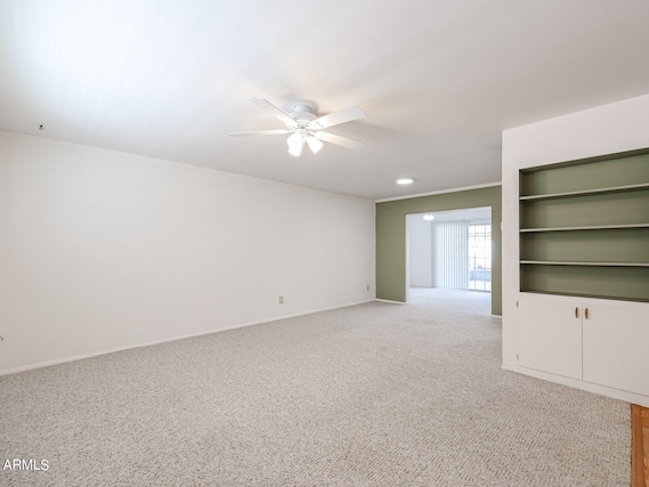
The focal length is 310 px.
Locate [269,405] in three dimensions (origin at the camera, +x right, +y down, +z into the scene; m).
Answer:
(-0.43, 1.27, 2.45)

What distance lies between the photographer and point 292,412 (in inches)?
92.3

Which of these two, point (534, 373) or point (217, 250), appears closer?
point (534, 373)

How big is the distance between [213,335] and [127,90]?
3.21 m

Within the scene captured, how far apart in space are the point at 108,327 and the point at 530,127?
16.6 ft

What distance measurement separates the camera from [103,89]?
2346 mm

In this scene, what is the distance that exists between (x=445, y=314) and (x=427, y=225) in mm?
5237

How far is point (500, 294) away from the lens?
17.6 ft

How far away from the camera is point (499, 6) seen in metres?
1.49

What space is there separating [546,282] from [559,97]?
172 cm

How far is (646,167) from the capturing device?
8.24ft

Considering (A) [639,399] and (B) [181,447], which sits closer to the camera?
(B) [181,447]

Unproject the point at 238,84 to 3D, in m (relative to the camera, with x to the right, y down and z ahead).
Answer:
(-0.61, -1.13, 2.24)

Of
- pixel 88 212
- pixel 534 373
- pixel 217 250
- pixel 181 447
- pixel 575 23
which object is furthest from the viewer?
pixel 217 250

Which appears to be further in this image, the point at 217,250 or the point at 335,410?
the point at 217,250

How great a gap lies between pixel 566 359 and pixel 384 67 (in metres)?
2.90

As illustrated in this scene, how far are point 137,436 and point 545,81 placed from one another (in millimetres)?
3679

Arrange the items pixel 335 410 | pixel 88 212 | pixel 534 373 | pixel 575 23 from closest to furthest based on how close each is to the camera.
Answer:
pixel 575 23, pixel 335 410, pixel 534 373, pixel 88 212

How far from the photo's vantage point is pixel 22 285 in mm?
3251

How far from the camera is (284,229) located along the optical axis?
5.58 metres

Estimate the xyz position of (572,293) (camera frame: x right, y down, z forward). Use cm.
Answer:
(234, 47, 288)

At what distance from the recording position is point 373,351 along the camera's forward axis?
12.2 feet

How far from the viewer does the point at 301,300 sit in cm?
584
